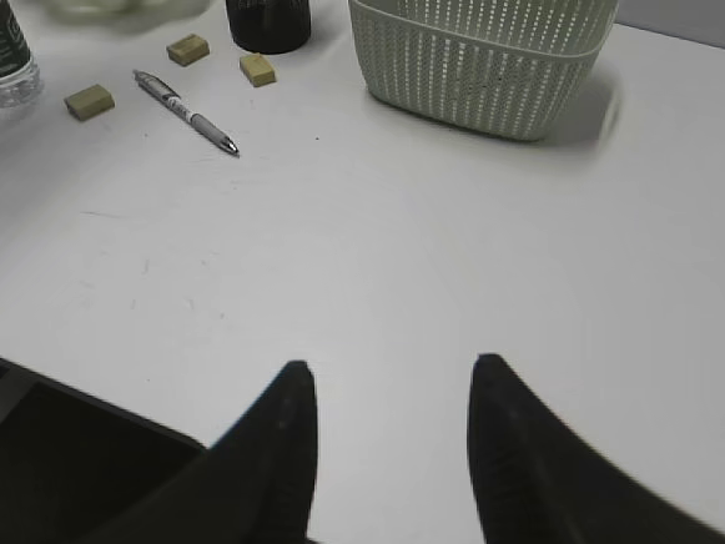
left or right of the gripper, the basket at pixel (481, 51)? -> Right
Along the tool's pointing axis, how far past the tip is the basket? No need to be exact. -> 378 mm
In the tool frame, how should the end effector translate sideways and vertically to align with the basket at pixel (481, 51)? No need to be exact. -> 70 mm to the right, then 37 mm up
